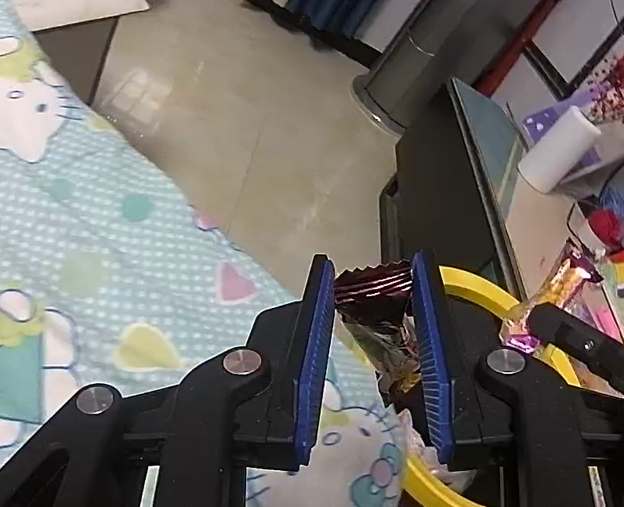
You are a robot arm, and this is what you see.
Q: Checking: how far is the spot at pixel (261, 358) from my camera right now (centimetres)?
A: 8.5 centimetres
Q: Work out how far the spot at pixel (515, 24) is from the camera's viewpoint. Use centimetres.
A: 153.4 centimetres
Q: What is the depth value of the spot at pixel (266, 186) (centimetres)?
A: 124.7 centimetres
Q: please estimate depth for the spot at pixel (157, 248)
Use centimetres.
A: 25.9 centimetres
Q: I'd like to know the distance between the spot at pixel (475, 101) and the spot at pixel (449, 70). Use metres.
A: 0.585 metres
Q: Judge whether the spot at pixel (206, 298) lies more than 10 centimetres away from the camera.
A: yes
